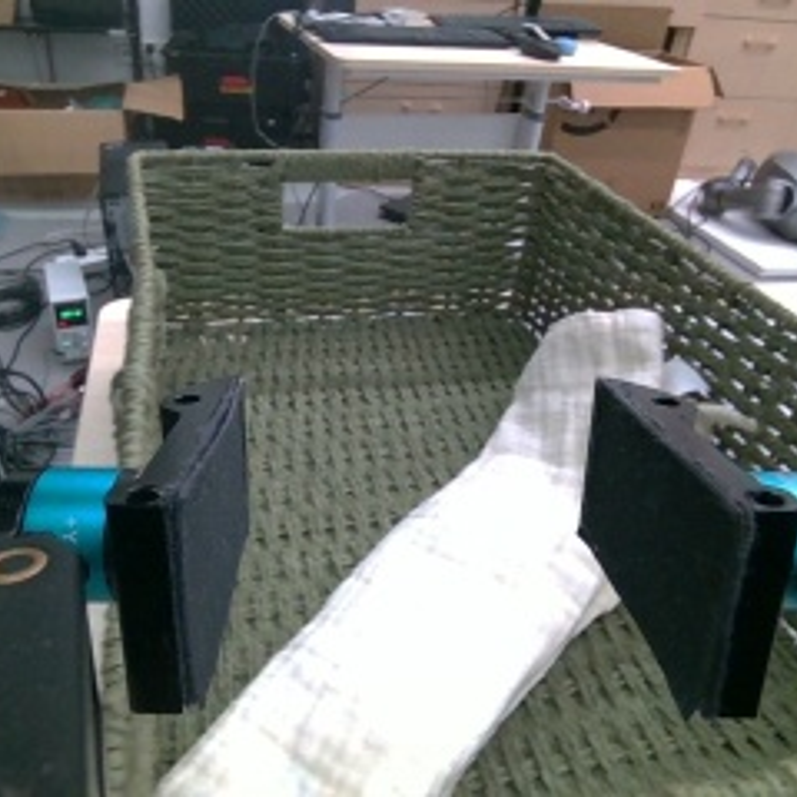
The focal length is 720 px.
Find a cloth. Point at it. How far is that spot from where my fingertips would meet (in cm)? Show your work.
Where the fingertips would meet: pixel (410, 446), depth ≈ 11.4 cm
Cloth: pixel (376, 705), depth ≈ 23.2 cm
Ahead = object depth − fingertip depth = 23.2 − 11.4 = 11.8 cm
Right of the fingertips ≈ -0.1 cm
Down from the fingertips ≈ 9.2 cm
Distance = √(ahead² + right² + down²) = √(11.8² + (-0.1)² + 9.2²) = 15.0 cm
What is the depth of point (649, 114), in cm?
240.0
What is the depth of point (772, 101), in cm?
280.0
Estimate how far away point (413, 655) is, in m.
0.249
